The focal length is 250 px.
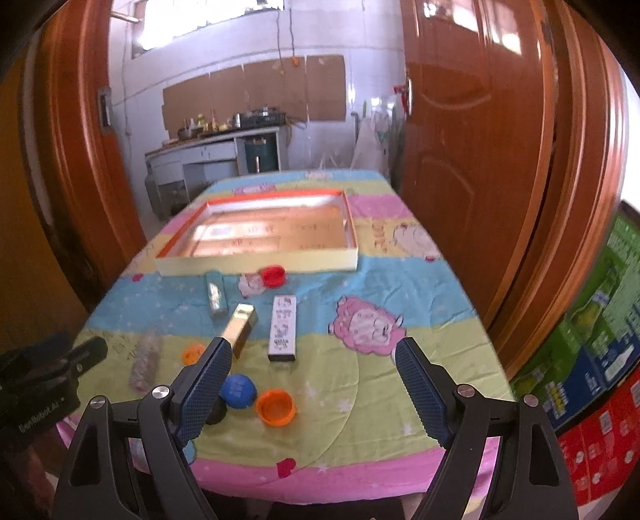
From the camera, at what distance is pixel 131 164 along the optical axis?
204.9 centimetres

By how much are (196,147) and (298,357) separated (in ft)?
6.35

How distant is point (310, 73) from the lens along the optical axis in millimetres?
1618

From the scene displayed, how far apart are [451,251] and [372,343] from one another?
662mm

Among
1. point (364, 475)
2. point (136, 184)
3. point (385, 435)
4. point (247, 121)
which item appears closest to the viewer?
point (364, 475)

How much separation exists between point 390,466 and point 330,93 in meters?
2.34

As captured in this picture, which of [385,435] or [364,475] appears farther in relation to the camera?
[385,435]

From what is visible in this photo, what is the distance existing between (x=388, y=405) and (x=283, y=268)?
20.8cm

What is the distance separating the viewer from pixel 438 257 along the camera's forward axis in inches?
13.20

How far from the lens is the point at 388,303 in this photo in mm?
270

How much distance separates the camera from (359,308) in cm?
26.5

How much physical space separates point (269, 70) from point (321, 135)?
2.651ft

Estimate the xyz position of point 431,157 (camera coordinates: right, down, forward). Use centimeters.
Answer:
(43.8, -44.3, 79.0)

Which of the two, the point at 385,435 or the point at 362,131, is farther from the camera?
the point at 362,131

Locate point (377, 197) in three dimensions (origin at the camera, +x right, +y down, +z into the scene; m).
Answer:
(0.143, -0.177, 0.537)

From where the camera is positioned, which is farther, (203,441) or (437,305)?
(437,305)

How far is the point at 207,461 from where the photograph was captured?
137 mm

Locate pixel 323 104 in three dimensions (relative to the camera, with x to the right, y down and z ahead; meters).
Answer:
(0.065, -1.484, 1.798)

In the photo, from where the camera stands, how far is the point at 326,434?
16.0 cm

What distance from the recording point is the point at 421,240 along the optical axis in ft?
1.24

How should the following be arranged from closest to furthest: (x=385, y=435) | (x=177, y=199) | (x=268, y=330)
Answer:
1. (x=385, y=435)
2. (x=268, y=330)
3. (x=177, y=199)

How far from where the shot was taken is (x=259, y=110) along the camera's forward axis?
1.53m

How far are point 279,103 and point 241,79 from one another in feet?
1.49
